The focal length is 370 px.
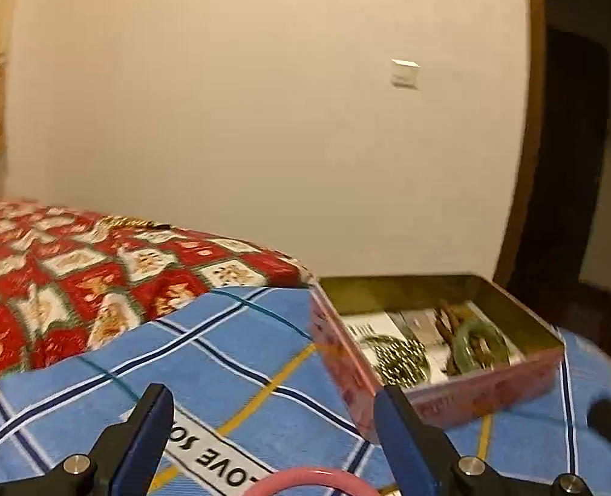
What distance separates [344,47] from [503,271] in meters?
1.001

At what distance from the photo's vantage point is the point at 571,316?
2370 mm

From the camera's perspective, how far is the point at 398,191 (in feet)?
4.316

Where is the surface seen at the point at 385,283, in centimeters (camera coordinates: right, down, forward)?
(7.7, 3.3, 35.4)

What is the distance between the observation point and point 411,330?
34.3 cm

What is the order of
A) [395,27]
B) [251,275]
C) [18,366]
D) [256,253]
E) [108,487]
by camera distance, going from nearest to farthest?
[108,487] → [18,366] → [251,275] → [256,253] → [395,27]

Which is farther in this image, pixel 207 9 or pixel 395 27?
pixel 207 9

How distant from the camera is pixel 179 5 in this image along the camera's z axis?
1378 mm

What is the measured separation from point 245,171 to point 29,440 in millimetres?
1424

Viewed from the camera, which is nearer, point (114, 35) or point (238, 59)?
point (238, 59)

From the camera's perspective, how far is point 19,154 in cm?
165.8

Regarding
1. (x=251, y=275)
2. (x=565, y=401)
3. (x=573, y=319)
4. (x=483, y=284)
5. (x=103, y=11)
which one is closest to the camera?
(x=565, y=401)

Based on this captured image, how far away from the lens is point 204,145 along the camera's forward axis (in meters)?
1.530

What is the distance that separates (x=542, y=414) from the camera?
9.40 inches

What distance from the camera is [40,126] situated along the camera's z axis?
68.48 inches

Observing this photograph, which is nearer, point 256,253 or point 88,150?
point 256,253

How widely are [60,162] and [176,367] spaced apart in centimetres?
223.1

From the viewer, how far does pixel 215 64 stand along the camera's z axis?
4.634 feet

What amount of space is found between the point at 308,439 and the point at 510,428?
157 mm

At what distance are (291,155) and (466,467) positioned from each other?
4.630 feet

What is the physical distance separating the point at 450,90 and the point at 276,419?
4.159 ft

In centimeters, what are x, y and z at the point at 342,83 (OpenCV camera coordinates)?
(14.3, -61.3, 128.1)

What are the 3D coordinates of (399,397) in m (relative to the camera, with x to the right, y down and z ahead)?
(0.029, 0.043, 0.101)
